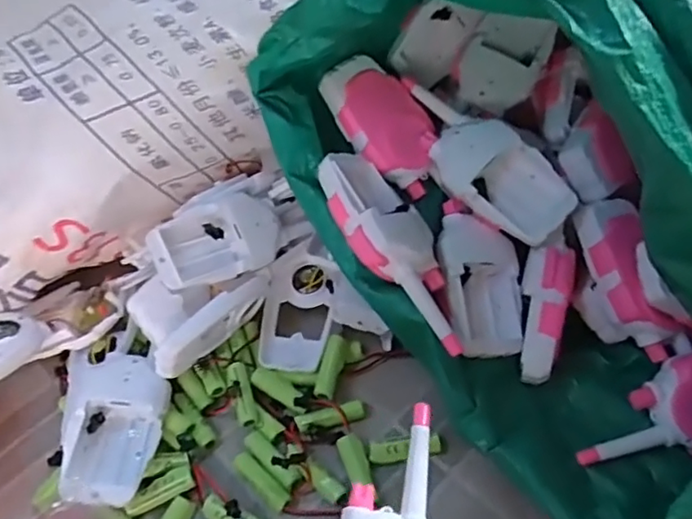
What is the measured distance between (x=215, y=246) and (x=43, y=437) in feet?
0.670

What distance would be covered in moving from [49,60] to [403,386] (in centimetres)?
38.3

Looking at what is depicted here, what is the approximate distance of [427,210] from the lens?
1.561 ft

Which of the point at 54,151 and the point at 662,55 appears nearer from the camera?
the point at 662,55

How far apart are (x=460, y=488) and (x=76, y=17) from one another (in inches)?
18.47

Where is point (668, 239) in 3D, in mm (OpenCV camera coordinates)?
(175, -11, 315)

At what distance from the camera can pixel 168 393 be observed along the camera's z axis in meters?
0.442

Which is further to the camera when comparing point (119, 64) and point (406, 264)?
point (119, 64)

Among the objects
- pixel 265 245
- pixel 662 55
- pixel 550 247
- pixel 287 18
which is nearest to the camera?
pixel 662 55

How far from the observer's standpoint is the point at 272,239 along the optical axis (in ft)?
1.578

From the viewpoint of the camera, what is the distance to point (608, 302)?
42.3cm

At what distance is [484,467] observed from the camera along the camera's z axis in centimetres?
41.5

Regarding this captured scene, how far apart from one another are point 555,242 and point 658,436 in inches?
5.85

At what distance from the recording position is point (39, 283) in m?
0.478

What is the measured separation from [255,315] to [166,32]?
9.40 inches

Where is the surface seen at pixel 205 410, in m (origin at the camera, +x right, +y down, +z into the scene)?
(-0.110, 0.119, 0.459)

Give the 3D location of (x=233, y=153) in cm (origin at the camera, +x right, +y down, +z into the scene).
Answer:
(-9.3, -8.8, 48.5)

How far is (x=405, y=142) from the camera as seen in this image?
1.499 feet

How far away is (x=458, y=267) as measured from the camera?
43.4cm

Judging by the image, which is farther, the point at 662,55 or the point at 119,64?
the point at 119,64

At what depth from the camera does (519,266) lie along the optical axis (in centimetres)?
45.4

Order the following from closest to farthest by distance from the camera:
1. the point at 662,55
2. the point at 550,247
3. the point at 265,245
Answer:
1. the point at 662,55
2. the point at 550,247
3. the point at 265,245

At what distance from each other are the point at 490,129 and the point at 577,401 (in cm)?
21.6
